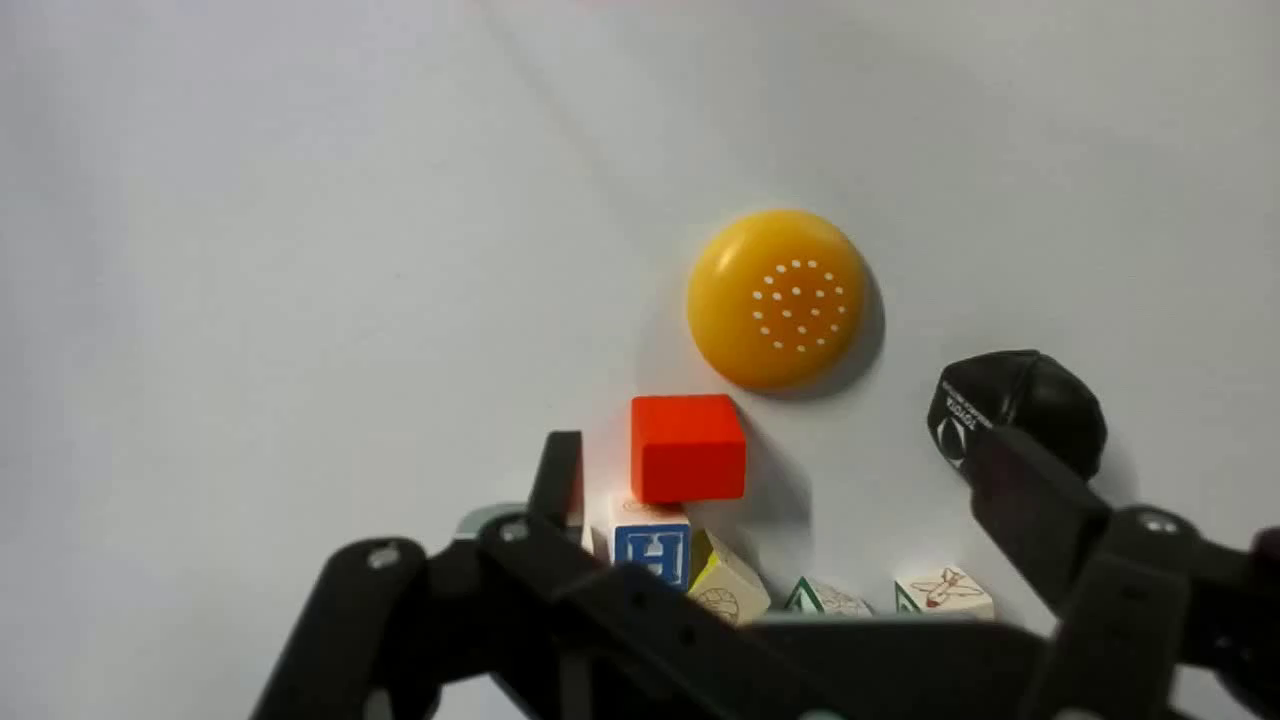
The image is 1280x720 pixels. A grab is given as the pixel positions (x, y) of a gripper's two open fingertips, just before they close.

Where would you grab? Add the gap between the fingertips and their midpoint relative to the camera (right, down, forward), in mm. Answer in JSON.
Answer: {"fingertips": [[587, 388], [769, 488]], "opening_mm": 87, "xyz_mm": [15, 30, 295]}

